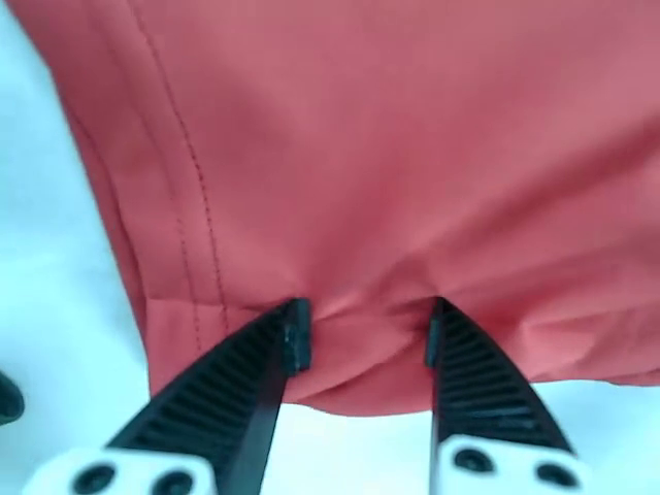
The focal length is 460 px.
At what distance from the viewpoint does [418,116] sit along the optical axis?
105mm

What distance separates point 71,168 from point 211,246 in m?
0.04

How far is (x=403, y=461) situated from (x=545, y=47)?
0.541ft

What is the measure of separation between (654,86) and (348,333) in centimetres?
9.6

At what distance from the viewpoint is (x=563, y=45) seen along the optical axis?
0.322 feet

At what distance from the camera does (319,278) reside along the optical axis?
0.415 feet

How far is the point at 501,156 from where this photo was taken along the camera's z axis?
0.362 feet

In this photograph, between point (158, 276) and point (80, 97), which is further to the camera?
point (158, 276)

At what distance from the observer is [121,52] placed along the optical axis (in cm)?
9.3

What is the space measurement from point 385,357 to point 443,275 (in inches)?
1.30

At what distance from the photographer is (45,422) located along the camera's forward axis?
6.61 inches

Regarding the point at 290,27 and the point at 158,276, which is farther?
the point at 158,276

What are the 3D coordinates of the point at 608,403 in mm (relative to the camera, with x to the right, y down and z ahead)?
(106, 59, 178)

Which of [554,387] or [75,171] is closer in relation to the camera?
[75,171]

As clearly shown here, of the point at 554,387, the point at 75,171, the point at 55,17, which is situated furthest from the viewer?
the point at 554,387

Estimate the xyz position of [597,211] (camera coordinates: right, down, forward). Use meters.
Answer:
(0.068, -0.009, 0.119)

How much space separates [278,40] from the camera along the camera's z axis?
9.4 cm

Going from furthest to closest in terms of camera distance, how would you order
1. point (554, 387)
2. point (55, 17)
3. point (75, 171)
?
point (554, 387), point (75, 171), point (55, 17)

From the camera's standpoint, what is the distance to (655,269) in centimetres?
12.8

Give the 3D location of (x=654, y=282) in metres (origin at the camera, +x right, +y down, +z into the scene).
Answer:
(0.090, 0.009, 0.130)

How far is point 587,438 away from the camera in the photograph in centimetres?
19.3

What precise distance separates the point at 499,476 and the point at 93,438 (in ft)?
0.52
